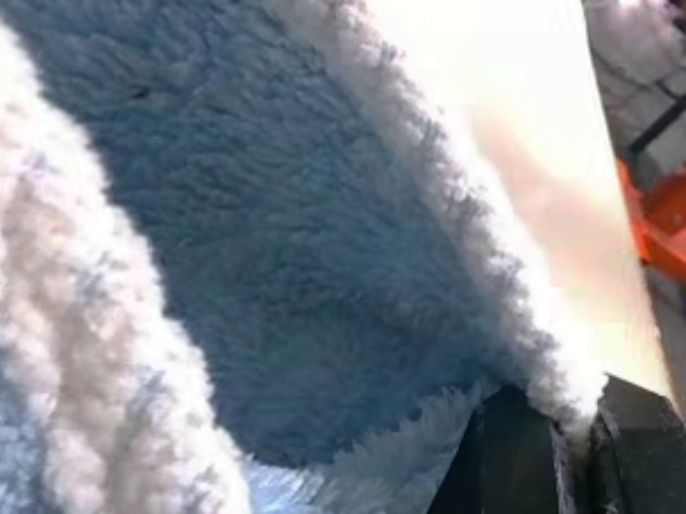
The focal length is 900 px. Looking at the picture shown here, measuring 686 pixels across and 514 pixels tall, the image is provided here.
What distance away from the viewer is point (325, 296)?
0.10m

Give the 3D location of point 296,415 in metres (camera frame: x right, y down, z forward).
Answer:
(-0.005, 0.017, 0.099)

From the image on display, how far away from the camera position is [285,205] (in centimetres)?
9.3

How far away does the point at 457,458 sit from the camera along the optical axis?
0.07 metres

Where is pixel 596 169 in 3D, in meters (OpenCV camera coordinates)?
(0.100, -0.035, 0.345)

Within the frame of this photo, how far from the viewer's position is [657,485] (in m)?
0.07

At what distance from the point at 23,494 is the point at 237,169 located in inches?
1.64

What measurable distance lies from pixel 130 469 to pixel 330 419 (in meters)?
0.04

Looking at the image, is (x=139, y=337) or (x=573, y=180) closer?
(x=139, y=337)

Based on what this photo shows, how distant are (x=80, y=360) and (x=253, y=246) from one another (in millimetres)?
36

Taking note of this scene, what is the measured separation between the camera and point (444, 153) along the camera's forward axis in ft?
0.26

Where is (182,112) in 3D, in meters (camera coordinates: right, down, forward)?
(-0.015, -0.014, 0.092)

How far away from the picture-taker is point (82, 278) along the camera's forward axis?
6.4cm

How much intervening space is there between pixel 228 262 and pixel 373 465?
27mm

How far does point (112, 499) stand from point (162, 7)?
45 mm

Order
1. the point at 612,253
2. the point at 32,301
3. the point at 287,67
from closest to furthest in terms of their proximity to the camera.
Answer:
the point at 32,301 < the point at 287,67 < the point at 612,253

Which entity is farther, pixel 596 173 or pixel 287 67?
pixel 596 173

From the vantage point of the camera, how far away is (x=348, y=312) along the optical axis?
0.10 metres

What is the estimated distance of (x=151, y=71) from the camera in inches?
3.52

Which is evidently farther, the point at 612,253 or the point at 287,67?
the point at 612,253

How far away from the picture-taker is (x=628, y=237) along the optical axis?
0.33 m

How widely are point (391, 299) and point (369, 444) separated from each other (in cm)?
1.6

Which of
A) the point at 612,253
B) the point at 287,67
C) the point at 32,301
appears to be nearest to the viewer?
the point at 32,301
